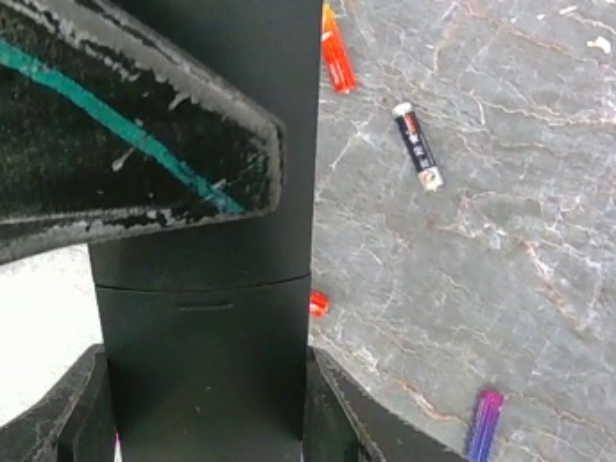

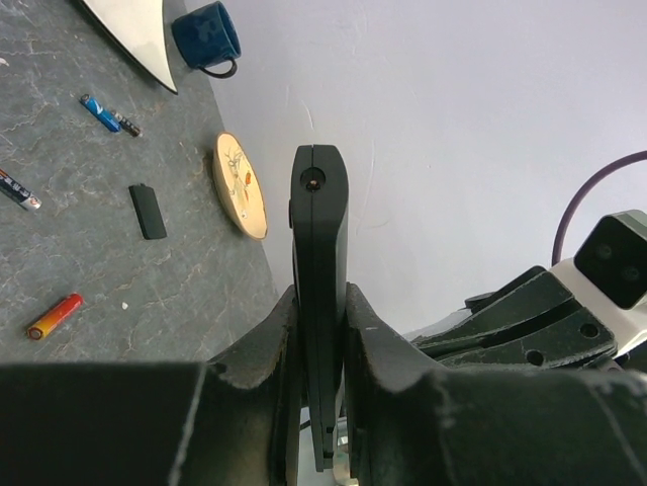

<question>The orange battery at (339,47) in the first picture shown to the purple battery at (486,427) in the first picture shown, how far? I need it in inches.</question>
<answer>7.4 inches</answer>
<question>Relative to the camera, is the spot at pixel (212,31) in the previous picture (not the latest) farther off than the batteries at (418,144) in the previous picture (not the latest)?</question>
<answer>no</answer>
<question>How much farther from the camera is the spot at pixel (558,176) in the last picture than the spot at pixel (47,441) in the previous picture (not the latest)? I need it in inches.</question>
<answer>27.0 inches</answer>
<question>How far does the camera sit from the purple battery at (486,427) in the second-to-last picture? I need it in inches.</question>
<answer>12.9 inches</answer>
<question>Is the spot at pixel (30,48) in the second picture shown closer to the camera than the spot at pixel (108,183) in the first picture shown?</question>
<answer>no</answer>
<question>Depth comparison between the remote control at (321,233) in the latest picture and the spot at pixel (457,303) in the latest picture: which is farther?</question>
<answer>the spot at pixel (457,303) in the latest picture</answer>
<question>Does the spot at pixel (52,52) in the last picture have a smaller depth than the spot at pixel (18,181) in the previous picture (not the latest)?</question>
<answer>no</answer>
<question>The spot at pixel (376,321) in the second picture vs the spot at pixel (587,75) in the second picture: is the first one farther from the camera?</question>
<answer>no</answer>
